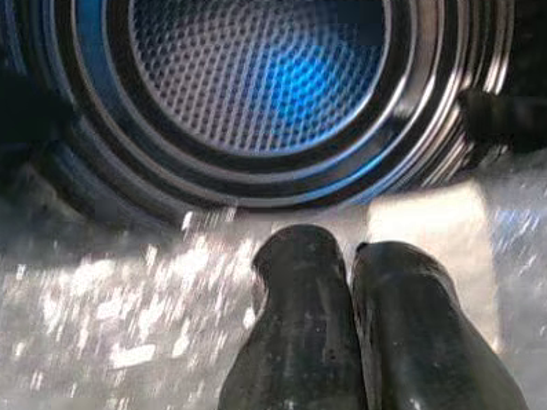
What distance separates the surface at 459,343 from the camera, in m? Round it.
0.06 metres
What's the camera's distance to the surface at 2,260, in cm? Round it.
16 centimetres
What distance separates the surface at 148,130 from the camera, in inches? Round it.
27 inches
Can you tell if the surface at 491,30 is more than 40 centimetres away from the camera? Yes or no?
yes
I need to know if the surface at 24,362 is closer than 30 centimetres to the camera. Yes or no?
yes
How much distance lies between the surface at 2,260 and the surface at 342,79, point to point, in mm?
602 millimetres
